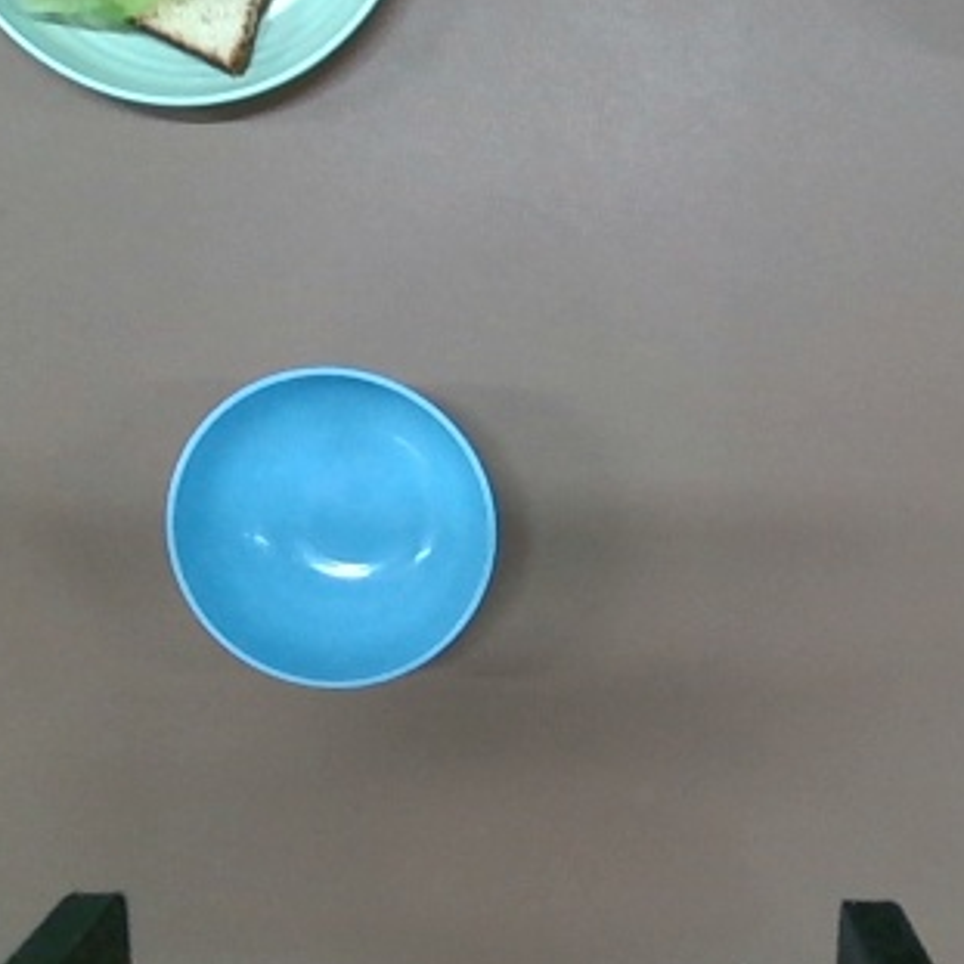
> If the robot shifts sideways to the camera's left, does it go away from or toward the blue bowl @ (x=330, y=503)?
Toward.
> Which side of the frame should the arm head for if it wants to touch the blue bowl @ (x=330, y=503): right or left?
Left.
